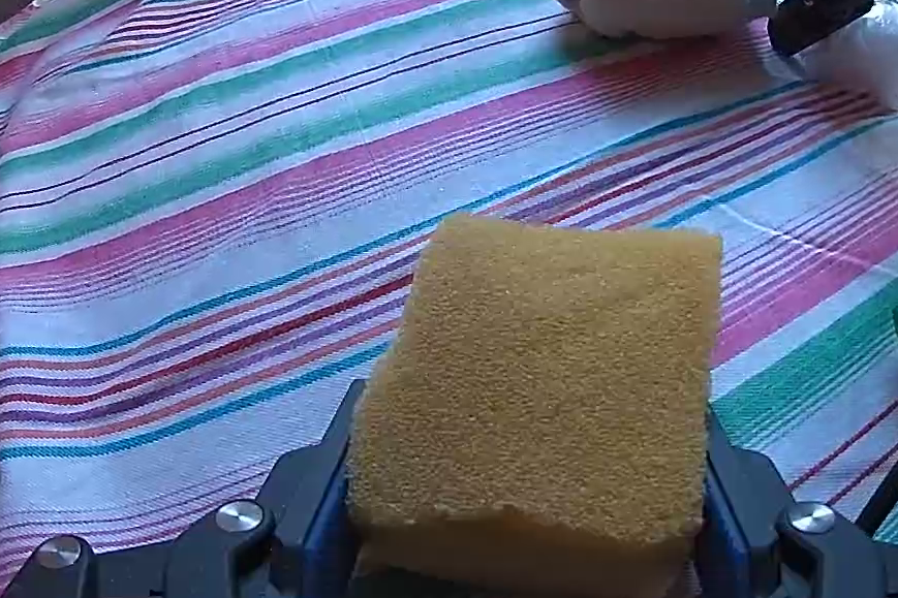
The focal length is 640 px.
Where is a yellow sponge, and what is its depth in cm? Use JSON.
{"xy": [527, 426], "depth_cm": 8.8}
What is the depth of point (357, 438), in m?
0.088
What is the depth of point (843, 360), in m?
0.132
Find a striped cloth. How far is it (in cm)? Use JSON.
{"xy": [136, 229], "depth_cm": 16.4}
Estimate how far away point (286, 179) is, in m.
0.177
